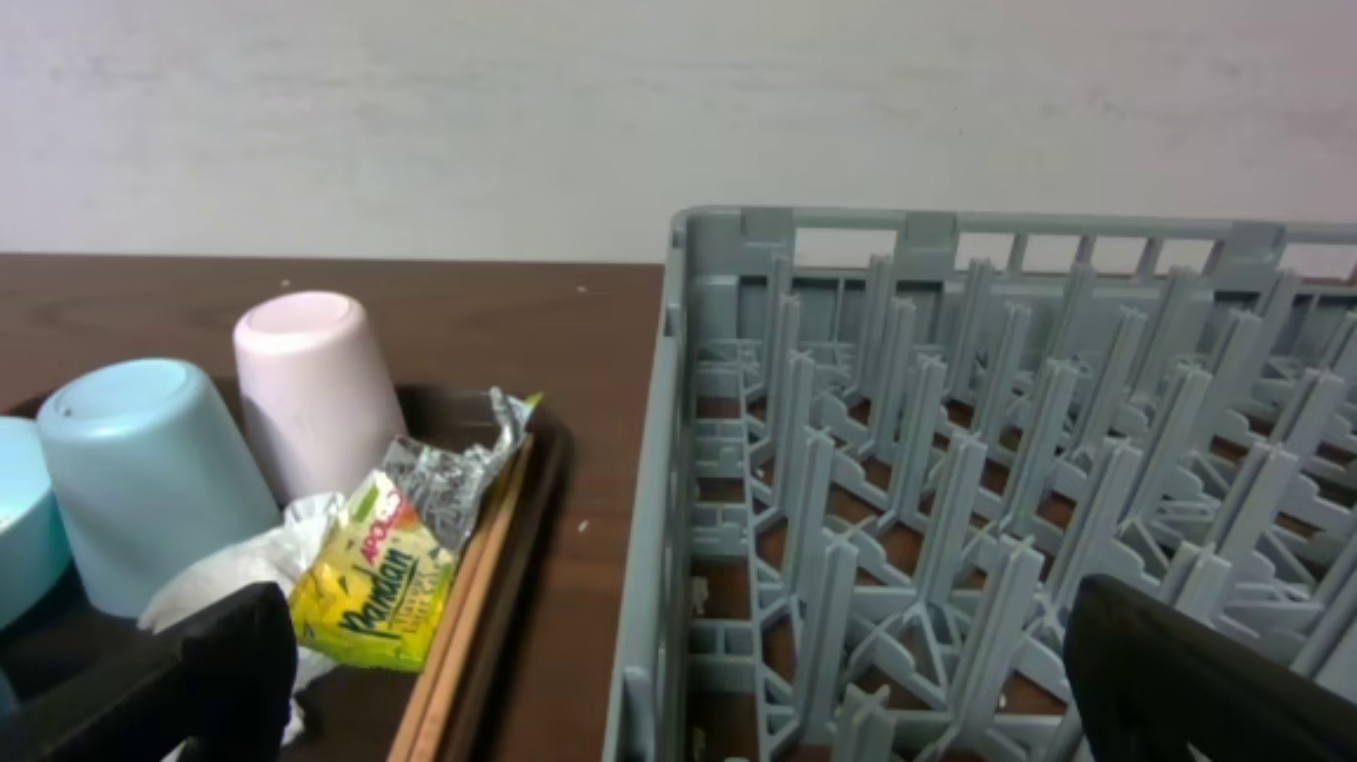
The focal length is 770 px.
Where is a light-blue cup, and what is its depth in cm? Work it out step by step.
Position in the image: (161, 490)
Edges: (90, 375), (189, 564)
Span in the image = √((189 − 90)² + (564 − 375)²) = 213 px
Actual span ≈ 8.3 cm
Depth = focal length × actual span / span in the image = 770 × 8.3 / 213 = 30.0 cm
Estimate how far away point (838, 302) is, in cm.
44.3
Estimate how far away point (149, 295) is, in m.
0.560
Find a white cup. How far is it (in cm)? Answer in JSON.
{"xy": [323, 419], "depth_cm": 33.6}
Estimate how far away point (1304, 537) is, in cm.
34.4
